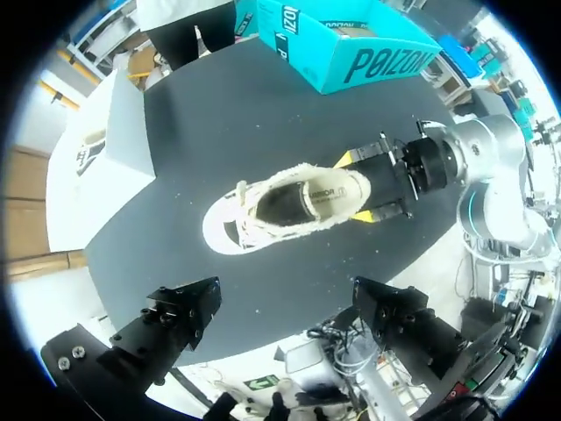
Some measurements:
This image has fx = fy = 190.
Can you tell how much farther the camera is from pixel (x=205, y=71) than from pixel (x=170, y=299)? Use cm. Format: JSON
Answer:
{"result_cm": 24.2}
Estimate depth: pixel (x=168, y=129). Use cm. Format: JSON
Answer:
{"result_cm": 29.7}
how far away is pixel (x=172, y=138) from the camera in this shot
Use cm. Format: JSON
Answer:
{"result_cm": 29.7}
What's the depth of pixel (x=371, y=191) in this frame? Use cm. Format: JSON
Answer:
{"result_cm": 31.0}
